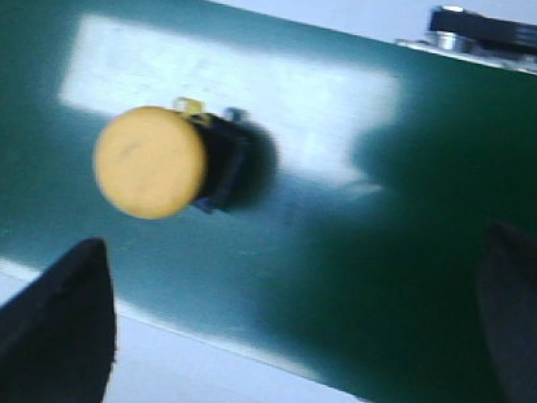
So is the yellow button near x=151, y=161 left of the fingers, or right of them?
Left
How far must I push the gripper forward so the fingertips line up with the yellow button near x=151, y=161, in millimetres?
About 64 millimetres
